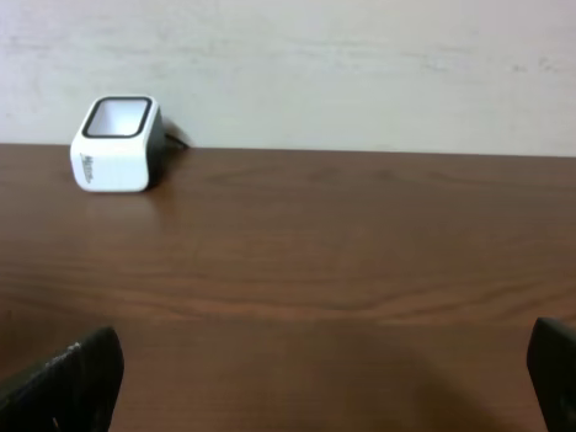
Can you tell how far pixel column 213, row 320 is from the camera?
Somewhere near 325 mm.
From where this photo was taken, how far away is pixel column 502, row 415?
Around 245 mm.
How far does the camera sit from pixel column 252, row 30?
It's roughly 533 mm from the lens.
Which of pixel column 238, row 331 or pixel column 17, row 95 is the shorter distance from the camera?
That would be pixel column 238, row 331.
